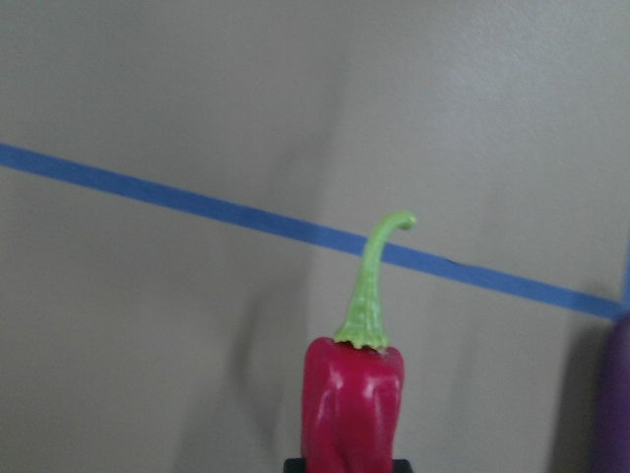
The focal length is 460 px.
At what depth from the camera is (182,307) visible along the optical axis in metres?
0.223

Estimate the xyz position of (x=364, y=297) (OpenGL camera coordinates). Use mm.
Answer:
(16, -19, -150)

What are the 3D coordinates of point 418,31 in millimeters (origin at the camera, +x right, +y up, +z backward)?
(54, 108, -238)

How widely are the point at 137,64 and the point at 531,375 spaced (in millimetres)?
255

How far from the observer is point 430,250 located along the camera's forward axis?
0.771 ft

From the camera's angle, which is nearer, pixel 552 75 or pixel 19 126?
pixel 19 126

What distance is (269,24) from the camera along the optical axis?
230 mm

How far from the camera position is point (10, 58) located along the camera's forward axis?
8.62 inches

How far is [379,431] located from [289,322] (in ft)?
0.359

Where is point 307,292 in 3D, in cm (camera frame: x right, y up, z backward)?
(-0.4, -2.7, -22.9)

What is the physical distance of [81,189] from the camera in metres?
0.221

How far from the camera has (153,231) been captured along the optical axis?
223 millimetres

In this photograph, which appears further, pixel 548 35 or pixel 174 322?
pixel 548 35

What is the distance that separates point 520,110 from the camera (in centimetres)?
24.2

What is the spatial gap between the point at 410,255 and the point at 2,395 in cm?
20.9

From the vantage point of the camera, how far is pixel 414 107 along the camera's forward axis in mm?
236

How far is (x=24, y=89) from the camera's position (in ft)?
0.720

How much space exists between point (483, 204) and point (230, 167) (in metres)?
0.132

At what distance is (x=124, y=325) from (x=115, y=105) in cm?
10.7

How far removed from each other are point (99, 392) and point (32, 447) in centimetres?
4.0

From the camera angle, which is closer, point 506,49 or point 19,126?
point 19,126
